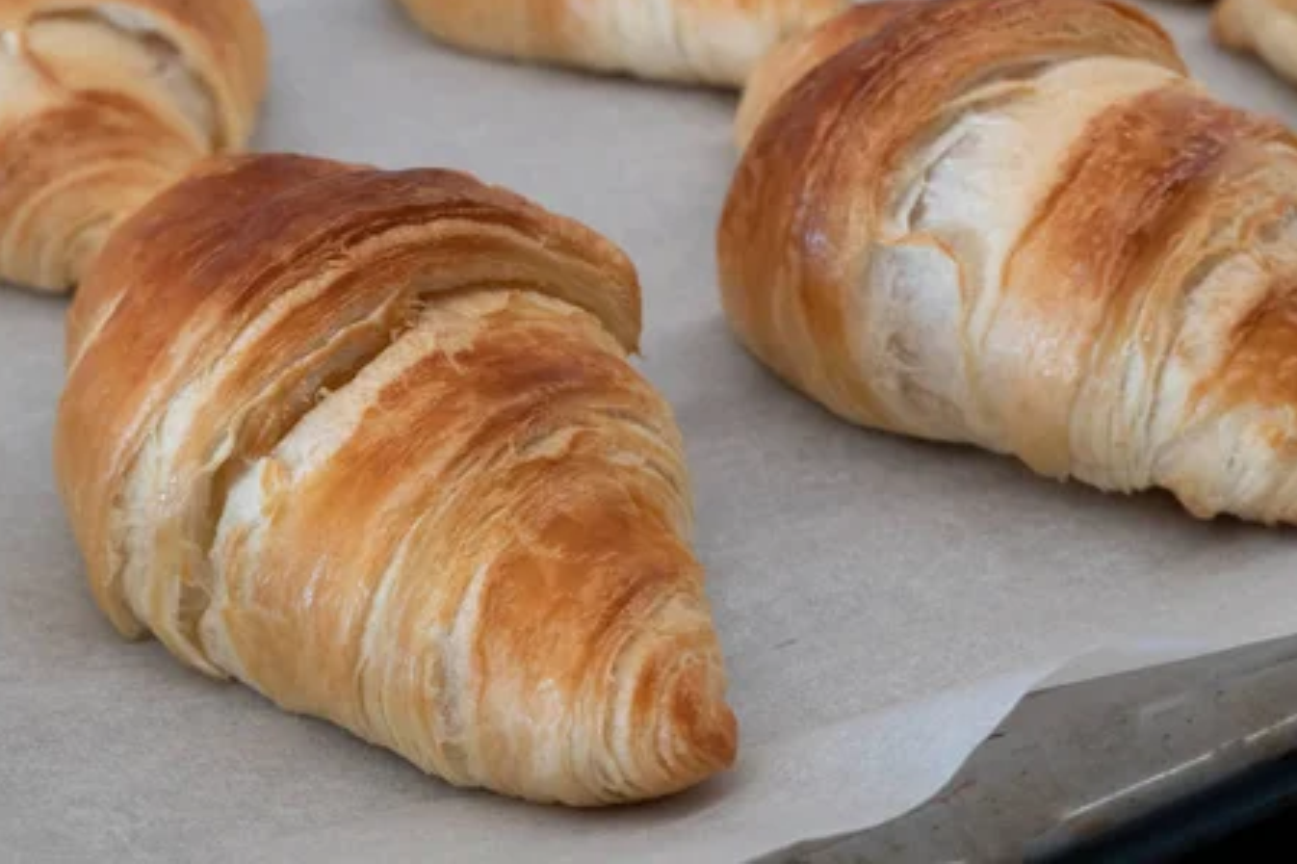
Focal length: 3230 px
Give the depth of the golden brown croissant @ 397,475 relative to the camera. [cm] 43.1 cm.
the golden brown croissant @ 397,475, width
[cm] 7.9 cm.
